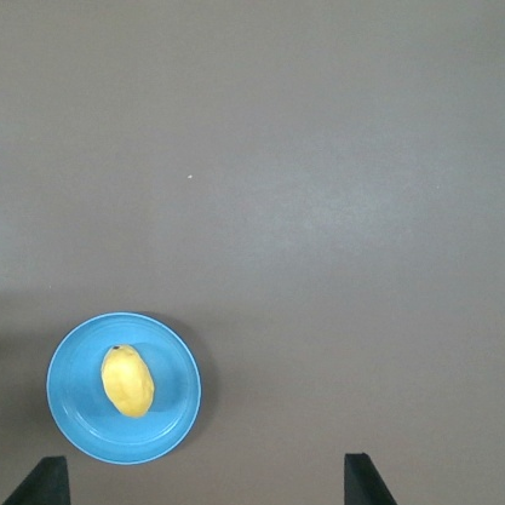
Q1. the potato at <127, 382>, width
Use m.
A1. ~0.057 m

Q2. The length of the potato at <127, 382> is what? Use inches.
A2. ~3.5 in

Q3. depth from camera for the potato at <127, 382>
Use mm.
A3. ~546 mm

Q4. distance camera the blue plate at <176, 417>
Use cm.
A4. ~60.3 cm

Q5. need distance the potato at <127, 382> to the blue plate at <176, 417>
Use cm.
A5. ~9.4 cm

